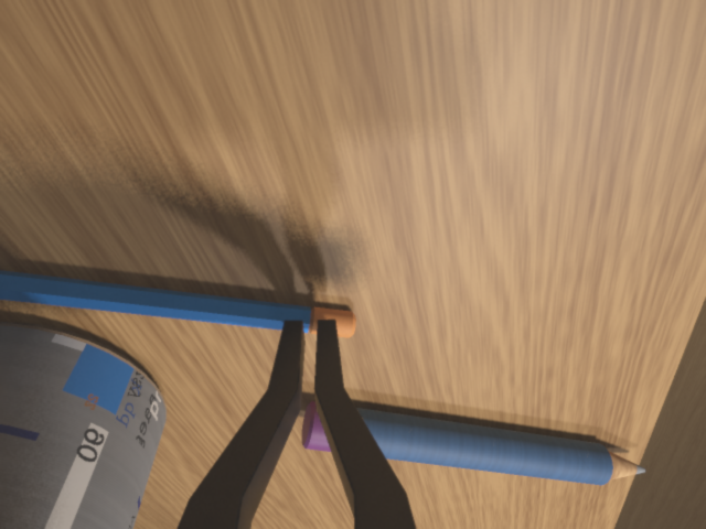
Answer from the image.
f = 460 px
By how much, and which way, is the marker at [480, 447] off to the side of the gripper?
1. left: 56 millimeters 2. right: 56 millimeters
2.

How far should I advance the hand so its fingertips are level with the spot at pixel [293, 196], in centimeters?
1.1 centimeters

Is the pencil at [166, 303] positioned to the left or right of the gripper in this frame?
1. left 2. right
1.

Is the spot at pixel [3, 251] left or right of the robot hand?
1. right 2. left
2.

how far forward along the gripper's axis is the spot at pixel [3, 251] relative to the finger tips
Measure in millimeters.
11 millimeters

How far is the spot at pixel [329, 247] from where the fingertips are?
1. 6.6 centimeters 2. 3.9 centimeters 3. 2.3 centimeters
3.

